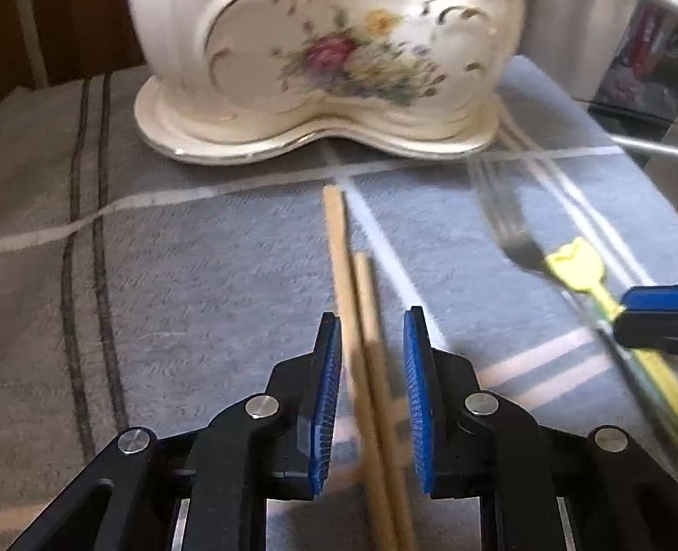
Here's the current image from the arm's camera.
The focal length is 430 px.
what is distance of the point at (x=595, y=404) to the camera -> ~14.5 cm.
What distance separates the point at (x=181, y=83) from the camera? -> ~14.7 cm.
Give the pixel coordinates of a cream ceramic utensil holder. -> (x=306, y=5)
